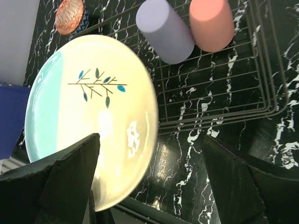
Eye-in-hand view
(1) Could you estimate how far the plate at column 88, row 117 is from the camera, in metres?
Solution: 0.222 m
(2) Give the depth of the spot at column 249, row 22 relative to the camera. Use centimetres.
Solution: 37.4 cm
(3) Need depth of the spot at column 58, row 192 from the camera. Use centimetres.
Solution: 8.4 cm
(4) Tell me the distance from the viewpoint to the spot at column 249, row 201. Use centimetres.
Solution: 7.6 cm
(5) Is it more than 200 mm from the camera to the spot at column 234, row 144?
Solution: yes
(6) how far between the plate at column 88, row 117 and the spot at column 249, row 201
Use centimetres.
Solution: 19.0 cm
